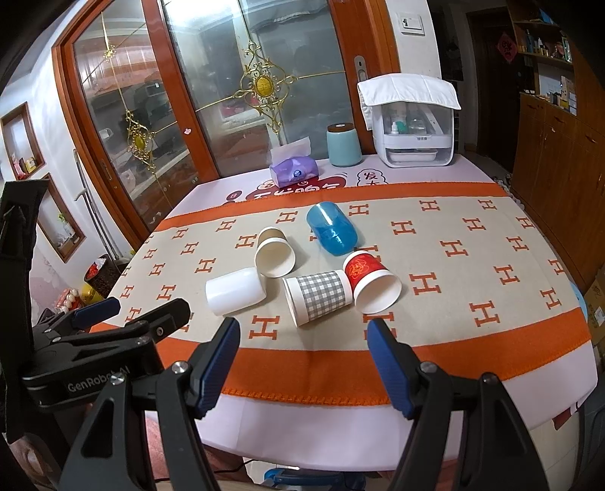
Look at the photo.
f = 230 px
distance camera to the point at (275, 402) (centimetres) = 25.6
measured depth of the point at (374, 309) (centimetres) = 32.1
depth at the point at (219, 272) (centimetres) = 46.2
